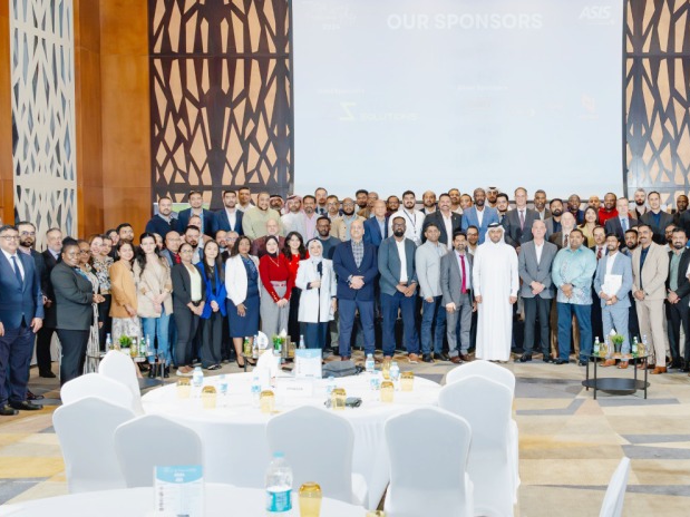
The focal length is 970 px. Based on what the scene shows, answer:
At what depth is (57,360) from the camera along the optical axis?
11.2m

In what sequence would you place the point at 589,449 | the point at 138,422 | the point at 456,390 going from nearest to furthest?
1. the point at 138,422
2. the point at 456,390
3. the point at 589,449

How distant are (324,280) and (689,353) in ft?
12.7

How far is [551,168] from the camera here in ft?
44.3

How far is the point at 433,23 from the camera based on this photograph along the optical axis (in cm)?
1375

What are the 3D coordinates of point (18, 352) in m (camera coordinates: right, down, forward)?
(-2.70, 0.79, 8.51)

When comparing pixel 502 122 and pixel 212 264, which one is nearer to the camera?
pixel 212 264

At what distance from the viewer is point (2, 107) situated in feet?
38.9

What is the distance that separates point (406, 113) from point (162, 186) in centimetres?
366

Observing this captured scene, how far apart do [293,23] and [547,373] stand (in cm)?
673

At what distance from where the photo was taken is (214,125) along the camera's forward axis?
561 inches

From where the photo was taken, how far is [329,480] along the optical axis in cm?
396

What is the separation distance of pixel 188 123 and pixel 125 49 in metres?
1.34

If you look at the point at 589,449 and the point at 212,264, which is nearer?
the point at 589,449

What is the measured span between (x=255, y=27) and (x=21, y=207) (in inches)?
165

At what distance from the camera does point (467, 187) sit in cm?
1378

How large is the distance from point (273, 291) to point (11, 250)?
2.91 meters

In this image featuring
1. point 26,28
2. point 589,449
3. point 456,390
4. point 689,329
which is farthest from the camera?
point 26,28

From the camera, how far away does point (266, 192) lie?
14078 millimetres

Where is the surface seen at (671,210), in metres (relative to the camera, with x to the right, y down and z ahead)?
(4.57, -0.68, 13.19)

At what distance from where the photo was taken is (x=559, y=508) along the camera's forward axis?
5.28m

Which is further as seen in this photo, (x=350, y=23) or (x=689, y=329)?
(x=350, y=23)

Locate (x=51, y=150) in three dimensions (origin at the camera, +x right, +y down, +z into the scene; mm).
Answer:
(-3741, -1387, 13061)
